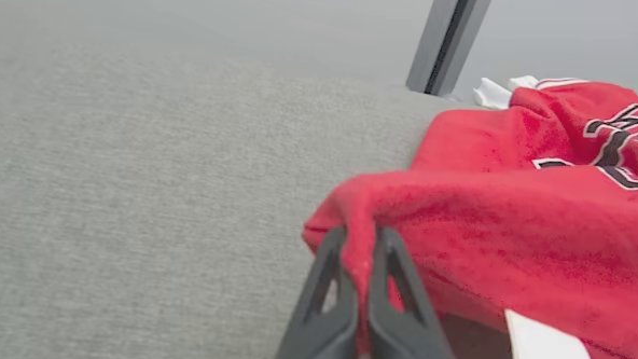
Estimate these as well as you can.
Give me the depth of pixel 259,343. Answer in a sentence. Pixel 259,343 appears at a camera distance of 18 centimetres.
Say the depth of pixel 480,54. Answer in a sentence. Pixel 480,54 lies at roughly 70 centimetres from the camera.
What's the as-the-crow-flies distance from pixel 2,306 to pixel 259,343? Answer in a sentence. Measured in 3D, the distance from pixel 2,306 to pixel 259,343 is 8 centimetres.
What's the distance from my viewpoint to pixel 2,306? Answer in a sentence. Pixel 2,306 appears at a camera distance of 17 centimetres.
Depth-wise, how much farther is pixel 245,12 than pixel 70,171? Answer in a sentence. The distance from the camera to pixel 245,12 minus the distance to pixel 70,171 comes out to 42 centimetres.
